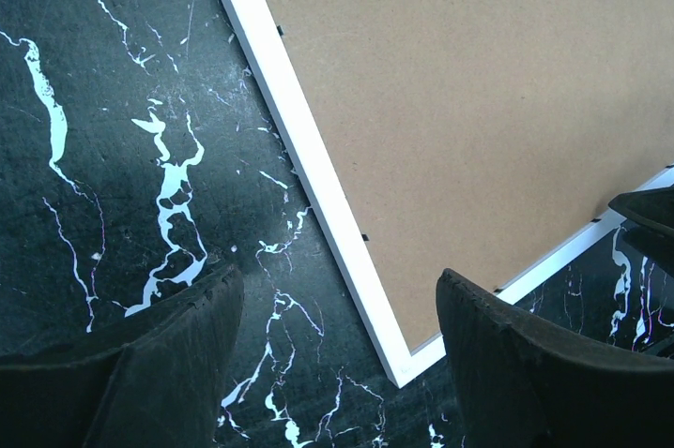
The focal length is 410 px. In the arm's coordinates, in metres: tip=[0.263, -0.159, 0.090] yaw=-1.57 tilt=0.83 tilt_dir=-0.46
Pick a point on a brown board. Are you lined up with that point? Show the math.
Brown board: pixel (505, 108)
Where the gripper would land, going straight down: (277, 240)
Offset right in the image ≈ 0.146 m
Offset up in the image ≈ 0.076 m
Image right, in the arm's axes = (cos(yaw), sin(yaw)) = (cos(-1.57), sin(-1.57)) = (0.001, -1.000)
Image up, in the arm's axes = (-sin(yaw), cos(yaw)) = (1.000, 0.001)
Move = offset right × image right + offset up × image up = 0.146 × (0.001, -1.000) + 0.076 × (1.000, 0.001) = (0.076, -0.146) m
New position = tip + move = (0.263, -0.159) + (0.076, -0.146) = (0.339, -0.305) m
Distance to move = √(0.076² + (-0.146)²) = 0.165 m
Lined up (within 0.02 m)? 0.165 ≥ 0.02, so no
